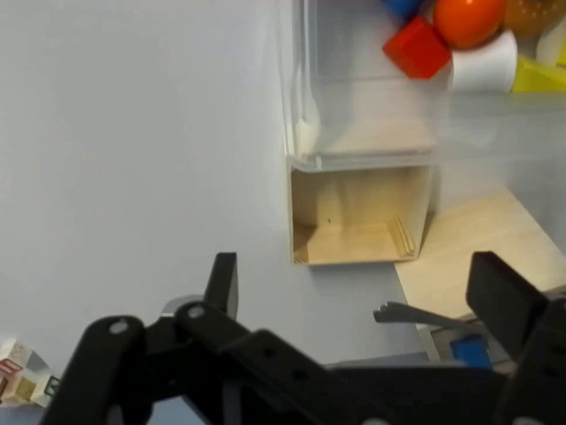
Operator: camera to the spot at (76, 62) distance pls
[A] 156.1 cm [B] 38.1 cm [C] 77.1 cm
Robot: [B] 38.1 cm
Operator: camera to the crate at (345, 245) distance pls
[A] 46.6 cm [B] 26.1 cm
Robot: [A] 46.6 cm
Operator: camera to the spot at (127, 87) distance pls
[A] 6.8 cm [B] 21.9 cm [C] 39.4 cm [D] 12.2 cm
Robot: [C] 39.4 cm
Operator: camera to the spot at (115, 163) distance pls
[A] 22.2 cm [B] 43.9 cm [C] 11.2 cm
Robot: [B] 43.9 cm
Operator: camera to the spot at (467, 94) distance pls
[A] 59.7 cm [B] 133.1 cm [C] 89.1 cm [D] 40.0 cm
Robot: [D] 40.0 cm
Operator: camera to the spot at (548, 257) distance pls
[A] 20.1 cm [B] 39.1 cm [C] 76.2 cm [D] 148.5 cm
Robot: [B] 39.1 cm
